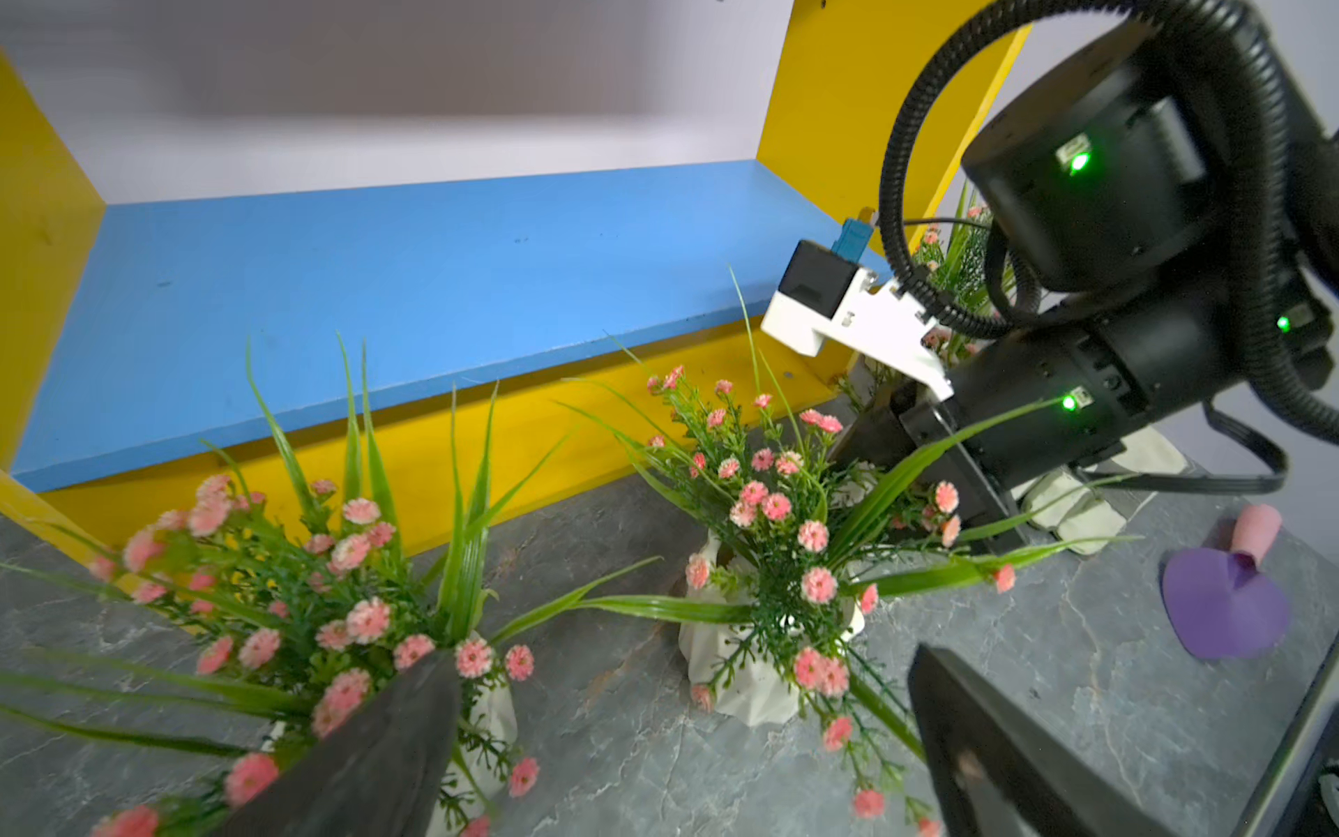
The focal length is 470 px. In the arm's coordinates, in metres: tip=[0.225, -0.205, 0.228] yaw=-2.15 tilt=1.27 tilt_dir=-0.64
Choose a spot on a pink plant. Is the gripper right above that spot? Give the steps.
Pink plant: at (253, 774)
Where the gripper would land: (636, 763)
Gap right in the image ≈ -0.094 m
Gap up in the image ≈ -0.009 m
Image right, in the arm's axes = (cos(yaw), sin(yaw)) = (cos(-2.15), sin(-2.15)) = (-0.547, -0.837)
Image up, in the arm's axes = (-sin(yaw), cos(yaw)) = (0.837, -0.547)
Move = gap right · image right + gap up · image up = -0.094 · (-0.547, -0.837) + (-0.009) · (0.837, -0.547) = (0.044, 0.084) m
Target = tip + move = (0.225, -0.205) + (0.044, 0.084) = (0.269, -0.121) m
Distance to move = √(0.044² + 0.084²) = 0.095 m
Lined up (within 0.02 m)? 0.095 ≥ 0.02, so no
